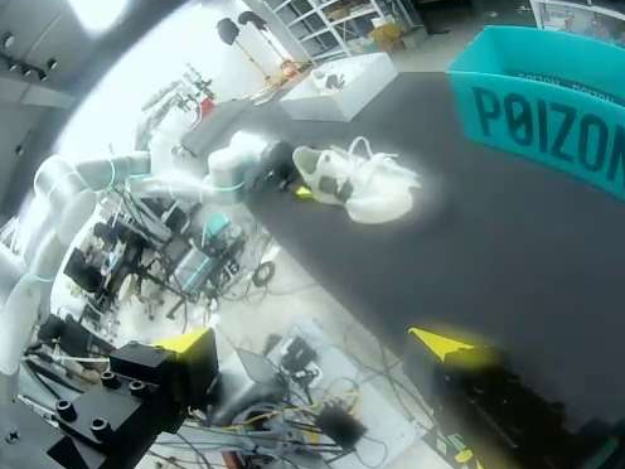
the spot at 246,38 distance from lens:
392.4 cm
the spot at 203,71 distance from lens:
379.8 cm
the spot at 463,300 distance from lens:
30.9 cm
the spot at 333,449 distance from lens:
77.5 cm
